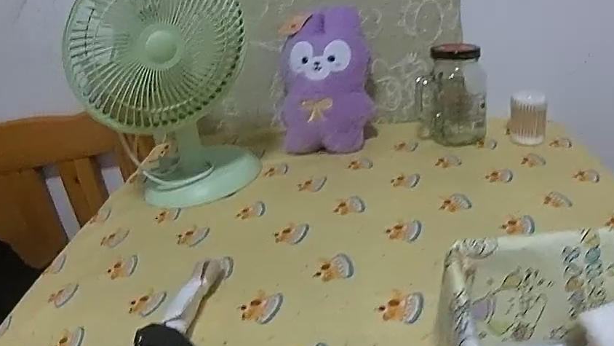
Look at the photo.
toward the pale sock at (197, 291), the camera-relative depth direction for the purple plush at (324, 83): closer
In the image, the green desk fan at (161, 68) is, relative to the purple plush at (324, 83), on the left.
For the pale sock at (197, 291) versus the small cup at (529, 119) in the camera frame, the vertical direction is down.
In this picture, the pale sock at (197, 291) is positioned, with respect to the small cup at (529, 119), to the left.
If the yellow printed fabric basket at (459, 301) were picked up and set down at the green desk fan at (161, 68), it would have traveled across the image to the left.
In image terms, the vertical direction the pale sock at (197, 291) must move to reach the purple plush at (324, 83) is up.
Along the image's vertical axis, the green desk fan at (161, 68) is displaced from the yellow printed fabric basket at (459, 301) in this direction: up.
